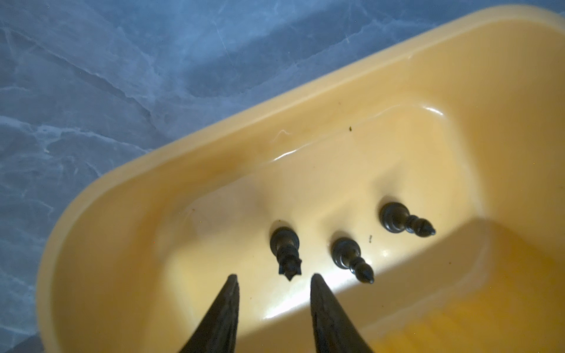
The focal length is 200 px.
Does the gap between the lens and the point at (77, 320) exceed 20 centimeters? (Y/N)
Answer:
N
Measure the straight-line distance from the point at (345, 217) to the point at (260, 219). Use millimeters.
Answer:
59 millimeters
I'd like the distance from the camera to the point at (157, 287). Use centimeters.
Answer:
The camera is 12.3 centimeters from the point at (157, 287).
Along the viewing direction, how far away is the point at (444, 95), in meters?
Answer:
0.130 meters, roughly.
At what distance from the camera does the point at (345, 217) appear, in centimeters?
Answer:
14.0 centimeters.
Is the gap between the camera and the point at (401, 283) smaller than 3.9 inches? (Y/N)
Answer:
N
